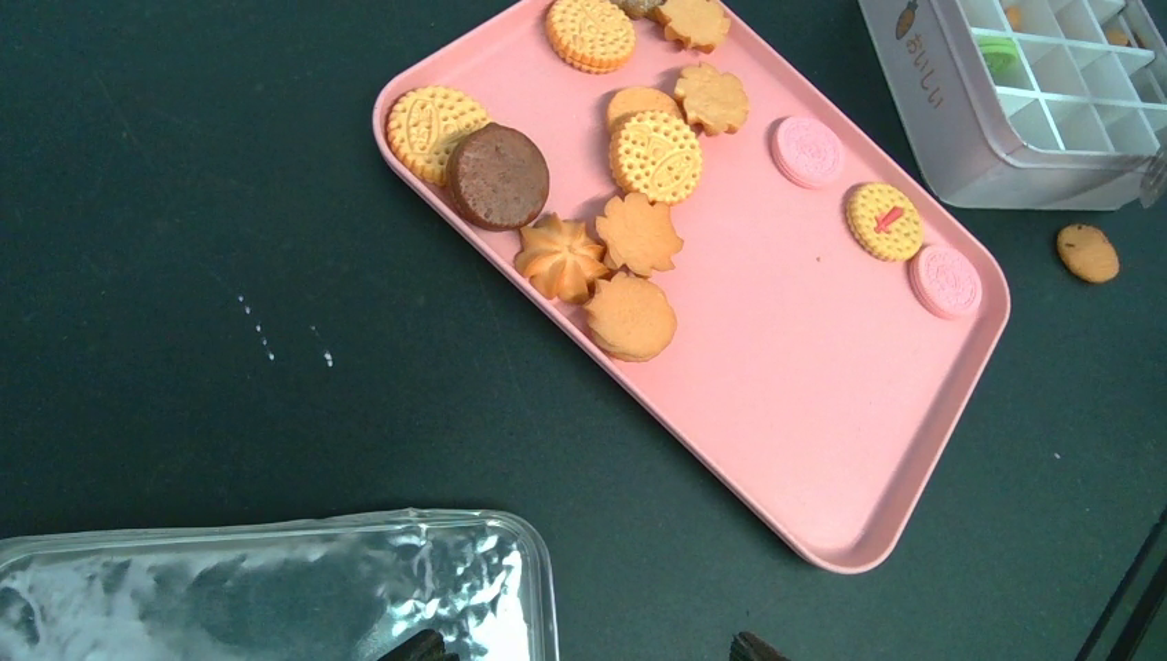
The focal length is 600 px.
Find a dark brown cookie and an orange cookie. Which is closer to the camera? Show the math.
Dark brown cookie: at (496, 165), depth ~ 24.9 cm
Orange cookie: at (710, 92), depth ~ 31.5 cm
Compare the depths: 24.9 < 31.5
Answer: dark brown cookie
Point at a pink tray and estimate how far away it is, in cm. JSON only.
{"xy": [808, 384], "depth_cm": 28.9}
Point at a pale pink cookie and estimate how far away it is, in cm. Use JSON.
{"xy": [941, 271], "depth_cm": 33.0}
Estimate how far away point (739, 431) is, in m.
0.270
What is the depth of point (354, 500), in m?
0.219
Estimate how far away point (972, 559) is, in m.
0.286
